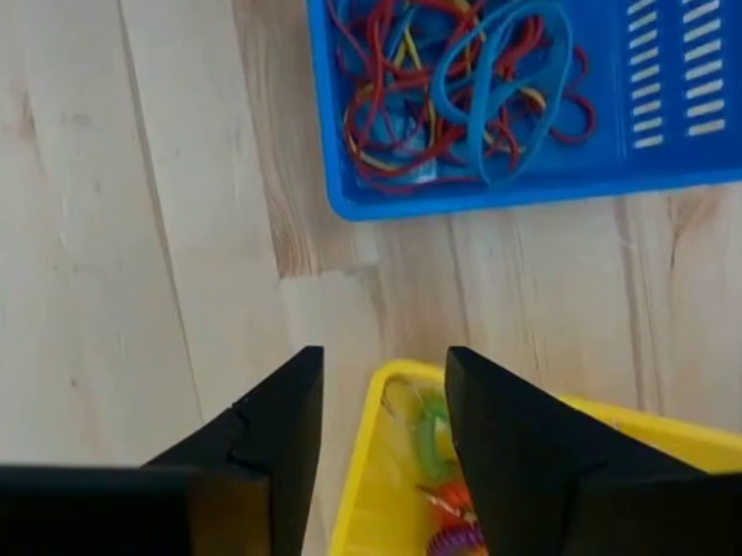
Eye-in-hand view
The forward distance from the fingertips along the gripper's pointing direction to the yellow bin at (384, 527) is 0.077 meters.
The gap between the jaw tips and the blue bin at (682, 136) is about 0.171 meters.
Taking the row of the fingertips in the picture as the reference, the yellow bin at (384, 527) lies below it.
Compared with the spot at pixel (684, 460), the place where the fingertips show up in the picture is higher.
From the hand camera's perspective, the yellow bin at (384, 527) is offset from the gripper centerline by 0.129 meters down.
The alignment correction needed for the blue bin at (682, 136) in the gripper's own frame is 0.125 meters right and 0.040 meters up.
